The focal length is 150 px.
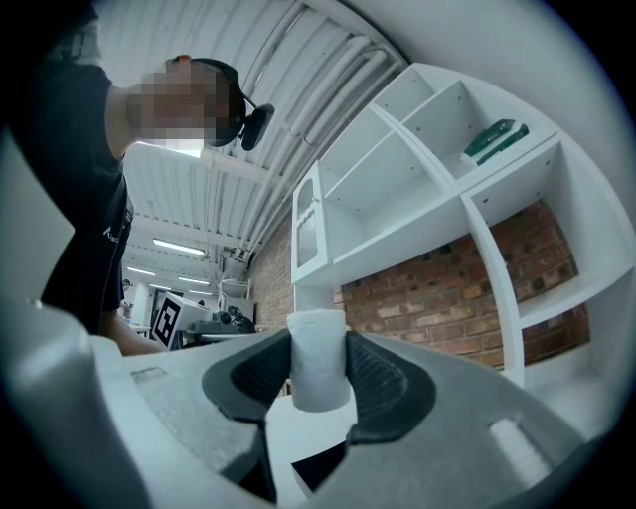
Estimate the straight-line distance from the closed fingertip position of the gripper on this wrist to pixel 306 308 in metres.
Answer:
0.66

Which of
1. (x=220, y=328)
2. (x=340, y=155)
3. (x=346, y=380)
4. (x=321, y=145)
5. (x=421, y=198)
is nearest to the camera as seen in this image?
(x=346, y=380)

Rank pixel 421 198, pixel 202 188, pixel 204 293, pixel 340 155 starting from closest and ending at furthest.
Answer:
1. pixel 421 198
2. pixel 340 155
3. pixel 202 188
4. pixel 204 293

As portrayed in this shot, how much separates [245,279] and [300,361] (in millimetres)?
4419

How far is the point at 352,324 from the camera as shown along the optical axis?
0.77 meters

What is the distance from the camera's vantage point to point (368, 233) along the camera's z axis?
0.73 meters

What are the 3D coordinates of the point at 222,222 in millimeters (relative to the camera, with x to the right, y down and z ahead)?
(-1985, -653, 2727)

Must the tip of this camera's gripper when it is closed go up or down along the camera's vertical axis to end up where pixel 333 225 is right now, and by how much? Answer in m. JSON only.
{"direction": "up", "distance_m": 0.175}

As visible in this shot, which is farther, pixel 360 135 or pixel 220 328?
pixel 360 135

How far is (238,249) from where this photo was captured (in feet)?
9.68

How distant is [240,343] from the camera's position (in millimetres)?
73

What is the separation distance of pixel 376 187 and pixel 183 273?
6225 mm

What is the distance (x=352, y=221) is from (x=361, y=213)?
0.09 meters

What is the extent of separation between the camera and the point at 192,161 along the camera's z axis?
4.034 ft

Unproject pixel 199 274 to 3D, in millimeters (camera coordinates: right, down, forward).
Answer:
(-4362, 757, 4590)

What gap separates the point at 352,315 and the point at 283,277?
1.11 meters

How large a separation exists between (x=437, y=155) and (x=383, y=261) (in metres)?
0.49

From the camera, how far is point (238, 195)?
2.19 meters

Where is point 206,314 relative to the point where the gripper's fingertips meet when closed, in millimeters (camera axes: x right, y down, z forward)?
(-157, 35, 73)

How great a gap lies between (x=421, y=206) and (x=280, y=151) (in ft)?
4.50

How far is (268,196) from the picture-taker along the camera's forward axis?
1841mm

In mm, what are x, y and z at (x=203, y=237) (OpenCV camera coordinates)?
(-2588, -379, 2857)

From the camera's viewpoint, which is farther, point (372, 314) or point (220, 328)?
point (372, 314)

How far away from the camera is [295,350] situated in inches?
3.80

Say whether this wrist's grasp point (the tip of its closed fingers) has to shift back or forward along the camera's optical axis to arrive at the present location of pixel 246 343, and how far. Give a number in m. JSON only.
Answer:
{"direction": "back", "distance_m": 0.032}

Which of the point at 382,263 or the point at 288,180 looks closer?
the point at 382,263

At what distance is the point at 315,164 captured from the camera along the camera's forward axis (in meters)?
0.81
